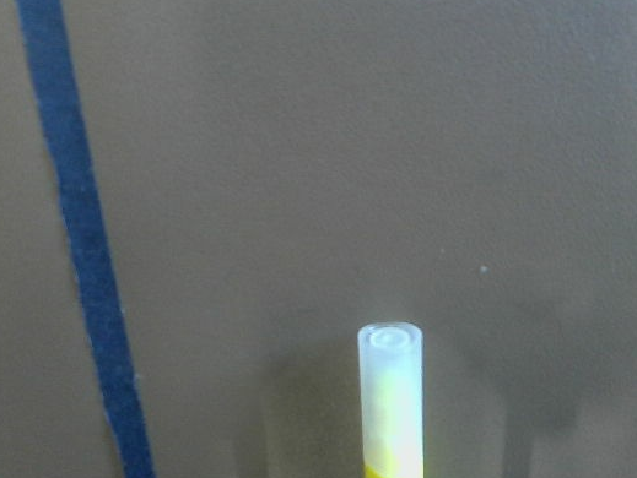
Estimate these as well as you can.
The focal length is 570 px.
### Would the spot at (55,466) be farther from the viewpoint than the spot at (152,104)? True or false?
true

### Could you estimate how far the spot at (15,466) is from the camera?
roughly 162 millimetres

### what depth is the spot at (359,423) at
roughly 155 millimetres

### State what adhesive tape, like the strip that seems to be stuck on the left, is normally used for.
Tape like that is normally used for masking or marking off areas on a surface.

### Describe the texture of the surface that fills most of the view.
It is a mostly plain surface with a fine, slightly pebbled grain.

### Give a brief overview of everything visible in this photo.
A greyish-brown surface fills most of the view, with a blue strip that looks like tape running down the left side. A translucent, whitish cylinder with a yellow lower part extends in from the bottom edge. Soft shadows and a couple of tiny pale specks are also visible on the surface.

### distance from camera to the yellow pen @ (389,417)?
roughly 146 millimetres

